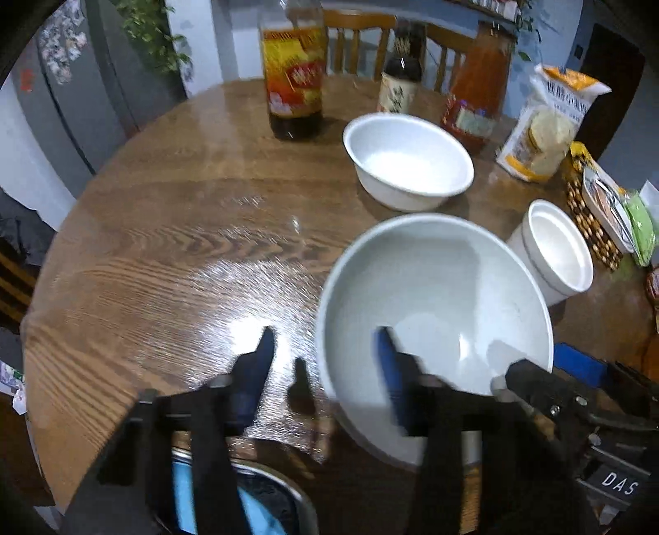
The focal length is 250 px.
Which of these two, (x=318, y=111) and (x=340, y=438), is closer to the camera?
(x=340, y=438)

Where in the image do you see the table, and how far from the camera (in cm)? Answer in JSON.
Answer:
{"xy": [164, 230], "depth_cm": 19.9}

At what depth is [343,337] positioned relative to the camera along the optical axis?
0.401 ft

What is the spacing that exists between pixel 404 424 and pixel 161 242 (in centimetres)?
23.0

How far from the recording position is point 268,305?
0.170 m

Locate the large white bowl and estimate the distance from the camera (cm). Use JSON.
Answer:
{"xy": [436, 304], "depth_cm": 16.1}

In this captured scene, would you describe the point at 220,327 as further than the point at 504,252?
Yes

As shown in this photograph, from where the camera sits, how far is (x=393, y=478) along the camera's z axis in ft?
0.377

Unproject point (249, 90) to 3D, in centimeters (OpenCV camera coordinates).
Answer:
(-14.4, -31.7, 34.9)

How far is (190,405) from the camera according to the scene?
0.066 meters

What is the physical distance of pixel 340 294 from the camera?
4.75 inches

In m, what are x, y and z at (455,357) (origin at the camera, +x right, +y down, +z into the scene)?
(0.088, 0.062, 0.154)

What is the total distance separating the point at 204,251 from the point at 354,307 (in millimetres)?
135

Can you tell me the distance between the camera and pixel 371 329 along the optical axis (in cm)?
14.4

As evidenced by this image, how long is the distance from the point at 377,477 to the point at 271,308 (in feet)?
0.444

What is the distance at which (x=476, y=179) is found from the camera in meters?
0.247

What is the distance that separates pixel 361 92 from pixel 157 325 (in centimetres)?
42.6

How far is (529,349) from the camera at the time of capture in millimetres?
113

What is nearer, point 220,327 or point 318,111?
point 220,327
